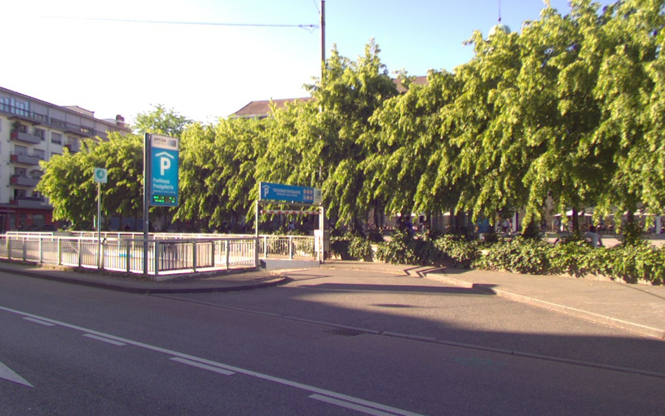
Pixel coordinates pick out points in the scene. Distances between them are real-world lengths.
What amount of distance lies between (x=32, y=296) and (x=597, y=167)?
13.9m

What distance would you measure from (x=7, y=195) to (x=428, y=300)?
6512cm

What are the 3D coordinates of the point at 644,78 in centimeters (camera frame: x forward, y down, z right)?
(1203, -276, 683)

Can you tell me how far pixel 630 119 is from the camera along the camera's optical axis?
12111 mm

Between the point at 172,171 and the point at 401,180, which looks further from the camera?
the point at 401,180

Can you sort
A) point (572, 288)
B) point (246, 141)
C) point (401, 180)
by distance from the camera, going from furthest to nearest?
point (246, 141)
point (401, 180)
point (572, 288)

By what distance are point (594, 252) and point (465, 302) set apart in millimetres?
5421

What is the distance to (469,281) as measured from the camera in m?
13.4

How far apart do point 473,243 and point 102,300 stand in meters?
12.1

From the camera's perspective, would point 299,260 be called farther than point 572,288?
Yes

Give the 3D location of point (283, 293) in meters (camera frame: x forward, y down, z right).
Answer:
(11.87, 1.99, -1.18)

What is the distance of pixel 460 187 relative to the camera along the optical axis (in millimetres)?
16686

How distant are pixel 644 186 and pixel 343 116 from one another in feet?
34.9

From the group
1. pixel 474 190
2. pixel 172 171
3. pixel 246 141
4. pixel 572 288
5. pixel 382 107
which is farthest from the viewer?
pixel 246 141

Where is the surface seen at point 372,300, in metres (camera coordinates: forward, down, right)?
(10.78, 1.91, 0.82)

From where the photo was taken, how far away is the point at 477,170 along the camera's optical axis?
15364mm

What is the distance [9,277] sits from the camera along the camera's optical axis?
14980 millimetres

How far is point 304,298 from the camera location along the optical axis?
35.9ft

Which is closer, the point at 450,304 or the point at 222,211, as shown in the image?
the point at 450,304

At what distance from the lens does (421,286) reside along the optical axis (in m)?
13.0

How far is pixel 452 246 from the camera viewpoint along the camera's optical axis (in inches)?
675

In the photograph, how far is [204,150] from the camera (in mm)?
28784

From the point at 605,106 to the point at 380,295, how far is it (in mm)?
7267
